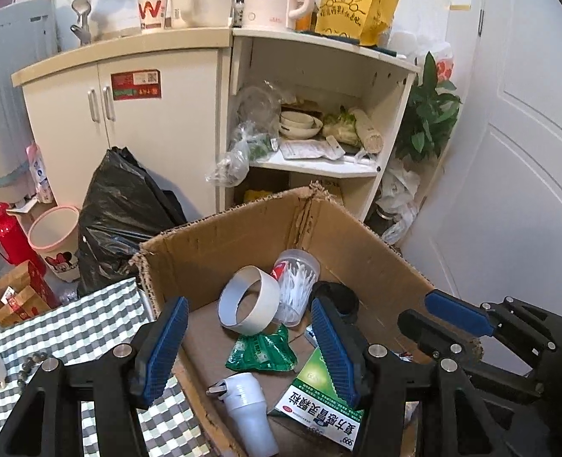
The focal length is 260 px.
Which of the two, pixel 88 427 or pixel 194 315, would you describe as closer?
pixel 88 427

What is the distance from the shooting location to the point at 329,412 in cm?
18.7

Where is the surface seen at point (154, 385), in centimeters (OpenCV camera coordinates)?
(-3.8, 4.9, 6.3)

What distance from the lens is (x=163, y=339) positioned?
0.079 m

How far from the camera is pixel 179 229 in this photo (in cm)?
23.2

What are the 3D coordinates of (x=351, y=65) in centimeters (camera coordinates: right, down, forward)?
(28.6, -61.3, 82.7)

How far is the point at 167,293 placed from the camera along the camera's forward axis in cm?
26.9

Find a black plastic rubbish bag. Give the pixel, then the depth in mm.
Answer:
[123,215], 619 mm

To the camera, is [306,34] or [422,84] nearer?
[306,34]

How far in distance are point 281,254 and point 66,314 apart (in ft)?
0.983

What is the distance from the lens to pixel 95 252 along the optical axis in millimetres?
624

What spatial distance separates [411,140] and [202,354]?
0.820 meters

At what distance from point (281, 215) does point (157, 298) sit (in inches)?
6.95

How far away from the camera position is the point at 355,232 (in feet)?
0.961

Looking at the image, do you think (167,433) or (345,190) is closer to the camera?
(167,433)

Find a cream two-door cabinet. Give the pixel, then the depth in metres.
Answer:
(123,113), 0.560 metres

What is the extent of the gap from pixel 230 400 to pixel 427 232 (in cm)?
101.0

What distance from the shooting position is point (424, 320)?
5.32 inches

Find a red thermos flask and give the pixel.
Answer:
(9, 236)

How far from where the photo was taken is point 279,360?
0.881 feet
